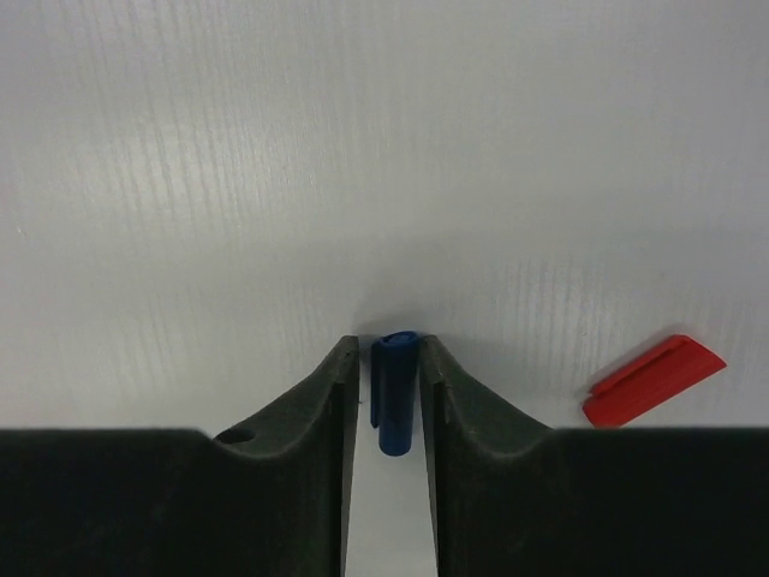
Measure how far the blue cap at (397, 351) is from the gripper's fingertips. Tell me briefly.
About 0.9cm.
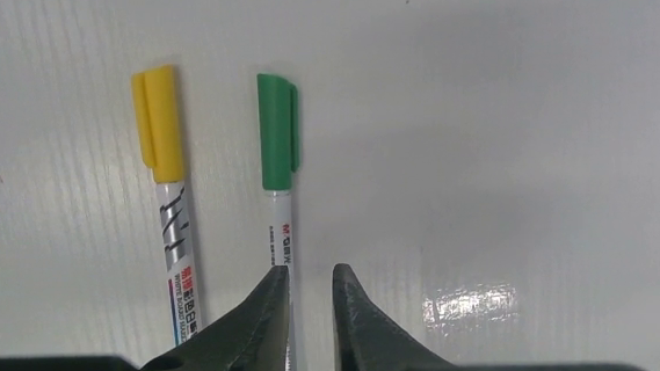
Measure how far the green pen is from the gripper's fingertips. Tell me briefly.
About 6.4cm.
